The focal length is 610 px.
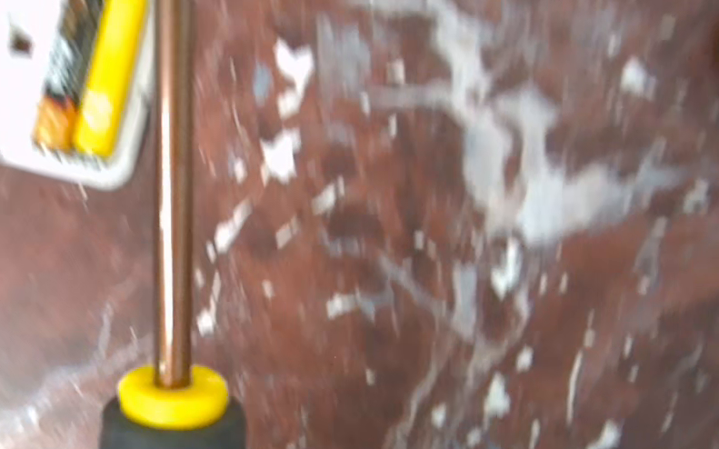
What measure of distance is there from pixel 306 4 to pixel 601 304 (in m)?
0.11

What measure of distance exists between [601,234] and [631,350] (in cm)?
2.9

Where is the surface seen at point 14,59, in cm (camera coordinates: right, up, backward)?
(-8.8, 4.1, -14.4)

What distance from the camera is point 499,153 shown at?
18.7 cm

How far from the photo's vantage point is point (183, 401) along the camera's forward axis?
7.0cm

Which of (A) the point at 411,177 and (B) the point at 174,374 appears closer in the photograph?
(B) the point at 174,374

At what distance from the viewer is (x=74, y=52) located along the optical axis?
0.490 feet

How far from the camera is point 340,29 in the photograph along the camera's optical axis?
181 mm

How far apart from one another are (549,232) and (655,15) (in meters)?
0.06

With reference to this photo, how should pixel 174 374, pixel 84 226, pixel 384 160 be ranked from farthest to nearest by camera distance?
pixel 384 160, pixel 84 226, pixel 174 374

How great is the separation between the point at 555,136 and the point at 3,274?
155 mm

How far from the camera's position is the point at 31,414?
14.9cm

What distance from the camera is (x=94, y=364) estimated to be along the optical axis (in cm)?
15.4

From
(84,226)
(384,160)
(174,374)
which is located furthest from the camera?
(384,160)

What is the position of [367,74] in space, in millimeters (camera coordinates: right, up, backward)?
(0, 38, -181)

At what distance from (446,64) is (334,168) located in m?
0.04

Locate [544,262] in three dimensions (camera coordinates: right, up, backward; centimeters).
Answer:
(4.5, -1.0, -18.7)

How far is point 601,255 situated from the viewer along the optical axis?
19.0cm

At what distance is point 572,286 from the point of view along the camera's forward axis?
0.615 feet

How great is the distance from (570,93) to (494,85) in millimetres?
20

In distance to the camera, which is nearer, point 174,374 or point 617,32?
point 174,374

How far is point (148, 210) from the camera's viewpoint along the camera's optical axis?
163 mm

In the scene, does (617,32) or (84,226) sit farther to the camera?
(617,32)
